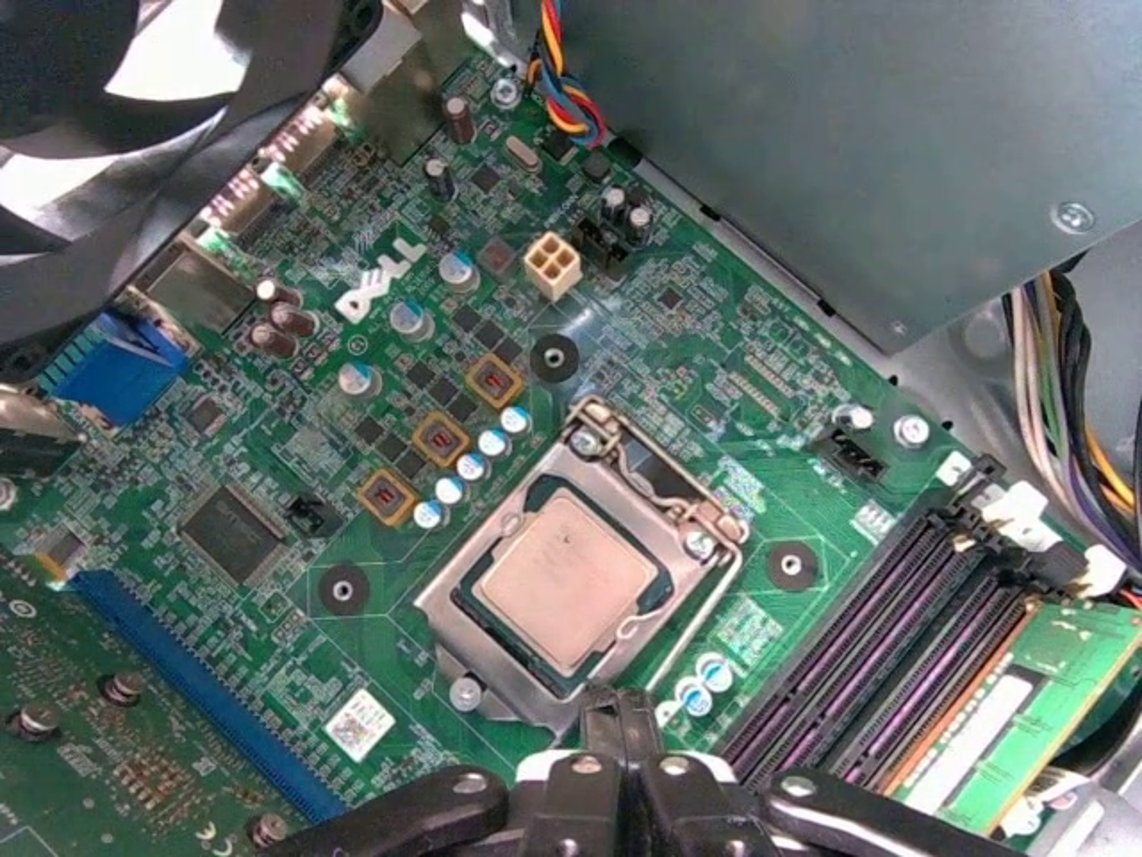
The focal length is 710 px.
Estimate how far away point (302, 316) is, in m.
0.17
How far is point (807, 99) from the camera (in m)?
0.13
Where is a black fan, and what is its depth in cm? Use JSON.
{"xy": [65, 259], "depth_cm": 11.8}
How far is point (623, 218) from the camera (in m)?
0.17
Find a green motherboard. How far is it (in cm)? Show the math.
Location: (691, 347)
Endpoints: (275, 734), (688, 216)
Apparent size = sqrt((688 - 275)^2 + (734 - 216)^2) = 662 px
Actual size ≈ 16.2 cm
Depth = focal length * actual size / apparent size = 710 * 16.2 / 662 = 17.4 cm
